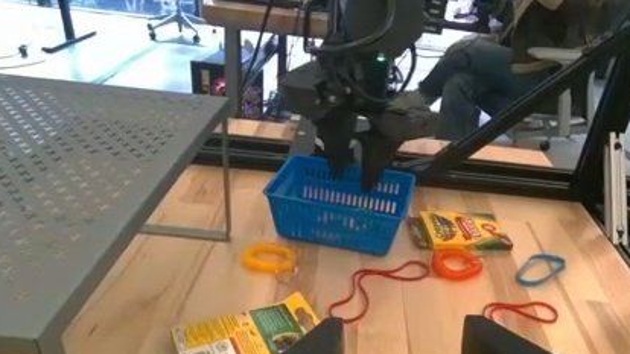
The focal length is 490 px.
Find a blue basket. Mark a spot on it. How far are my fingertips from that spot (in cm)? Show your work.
Where the fingertips would meet: at (409, 338), depth ~ 11.0 cm
Blue basket: at (327, 214), depth ~ 52.6 cm
Ahead = object depth - fingertip depth = 52.6 - 11.0 = 41.6 cm
Right of the fingertips ~ -4.8 cm
Down from the fingertips ~ -5.9 cm
Total distance = sqrt(ahead**2 + right**2 + down**2) = sqrt(41.6**2 + (-4.8)**2 + (-5.9)**2) = 42.3 cm
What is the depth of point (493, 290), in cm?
51.3
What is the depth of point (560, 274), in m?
0.551
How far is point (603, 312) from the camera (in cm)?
50.0
